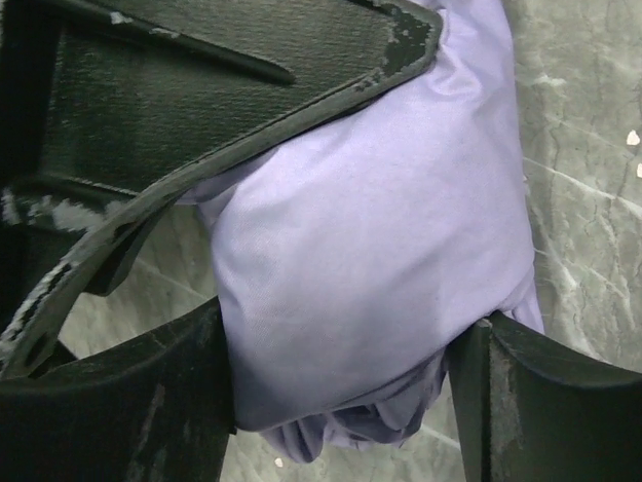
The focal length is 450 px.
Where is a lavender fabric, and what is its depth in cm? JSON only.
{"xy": [368, 224], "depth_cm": 9.8}
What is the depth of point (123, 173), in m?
0.092
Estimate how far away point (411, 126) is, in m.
0.099
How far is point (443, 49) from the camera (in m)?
0.102
